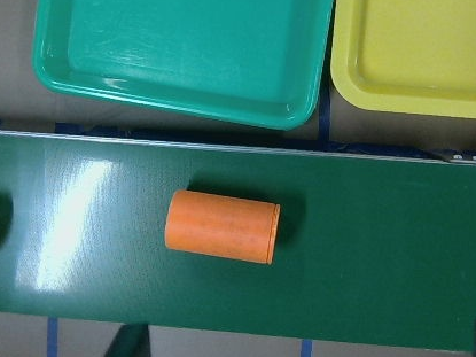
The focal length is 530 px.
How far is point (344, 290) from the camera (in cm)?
42.5
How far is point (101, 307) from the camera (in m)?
0.441
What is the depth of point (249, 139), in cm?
48.7
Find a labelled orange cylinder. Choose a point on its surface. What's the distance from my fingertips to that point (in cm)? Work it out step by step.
Where the fingertips would meet: at (308, 332), depth ~ 16.0 cm
Labelled orange cylinder: at (207, 223), depth ~ 40.2 cm
Ahead = object depth - fingertip depth = 40.2 - 16.0 = 24.2 cm
Right of the fingertips ~ -5.9 cm
Down from the fingertips ~ 0.5 cm
Distance = sqrt(ahead**2 + right**2 + down**2) = sqrt(24.2**2 + (-5.9)**2 + 0.5**2) = 24.9 cm
